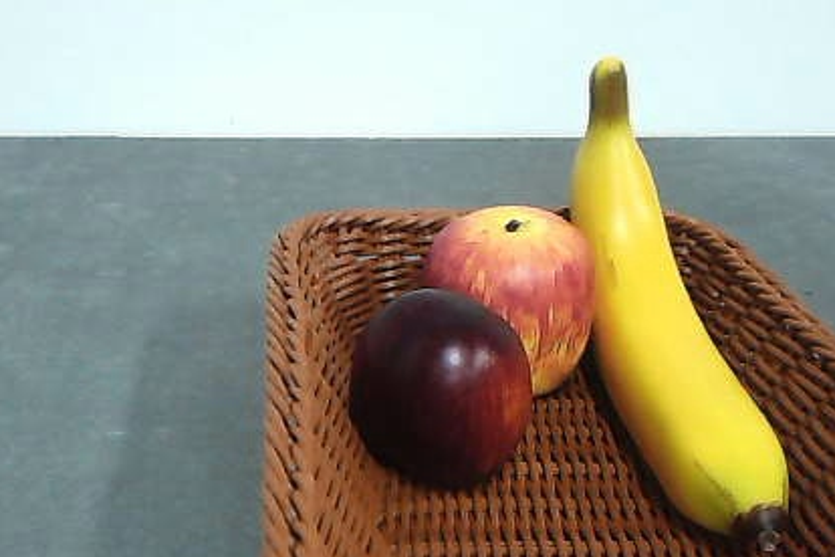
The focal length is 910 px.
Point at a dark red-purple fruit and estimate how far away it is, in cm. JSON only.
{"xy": [442, 398], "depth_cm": 29.5}
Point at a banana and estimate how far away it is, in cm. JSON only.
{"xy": [710, 449], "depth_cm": 29.1}
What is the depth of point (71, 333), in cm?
42.9
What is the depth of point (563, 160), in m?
0.664
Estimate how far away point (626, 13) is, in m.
0.653
